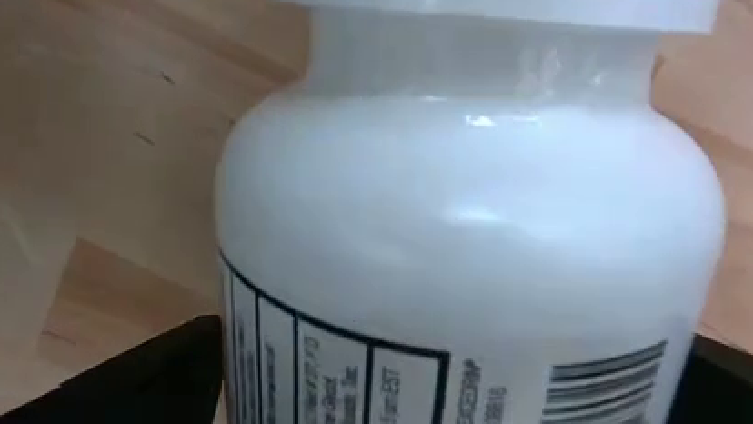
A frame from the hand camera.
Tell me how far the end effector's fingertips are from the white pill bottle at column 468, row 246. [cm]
Around 5.6 centimeters.
